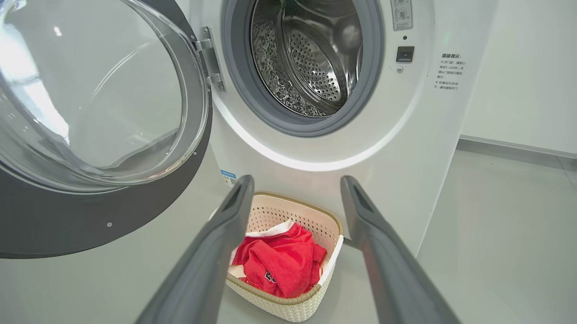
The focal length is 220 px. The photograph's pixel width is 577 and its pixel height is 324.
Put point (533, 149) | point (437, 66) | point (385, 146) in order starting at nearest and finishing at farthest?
point (437, 66) → point (385, 146) → point (533, 149)

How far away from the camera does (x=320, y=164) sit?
508mm

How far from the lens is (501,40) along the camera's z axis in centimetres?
66.2

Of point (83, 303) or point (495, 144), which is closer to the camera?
point (83, 303)

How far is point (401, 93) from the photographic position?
0.351m

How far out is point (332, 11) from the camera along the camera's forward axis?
0.676 meters

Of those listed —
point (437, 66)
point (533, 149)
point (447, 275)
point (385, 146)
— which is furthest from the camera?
point (533, 149)

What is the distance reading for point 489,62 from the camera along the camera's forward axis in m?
0.705

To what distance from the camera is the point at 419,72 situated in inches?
12.67

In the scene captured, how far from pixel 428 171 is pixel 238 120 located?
0.447m

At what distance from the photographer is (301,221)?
1.890 ft

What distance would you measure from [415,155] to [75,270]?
93.5 centimetres

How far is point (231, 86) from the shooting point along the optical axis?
0.524m

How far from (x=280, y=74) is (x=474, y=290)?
84.3 cm

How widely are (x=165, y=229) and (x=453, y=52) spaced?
33.13 inches

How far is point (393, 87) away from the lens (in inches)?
13.90

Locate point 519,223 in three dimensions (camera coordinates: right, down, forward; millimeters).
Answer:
(660, 132, 593)

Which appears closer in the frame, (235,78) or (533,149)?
(235,78)

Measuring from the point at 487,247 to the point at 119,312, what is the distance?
93.8 centimetres

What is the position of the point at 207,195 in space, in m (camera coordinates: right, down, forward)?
(-0.314, 0.069, 0.848)

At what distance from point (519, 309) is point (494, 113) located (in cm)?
67.8

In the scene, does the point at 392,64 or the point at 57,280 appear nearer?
the point at 392,64

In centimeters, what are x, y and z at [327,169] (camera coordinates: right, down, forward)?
(8.6, -1.9, 48.8)
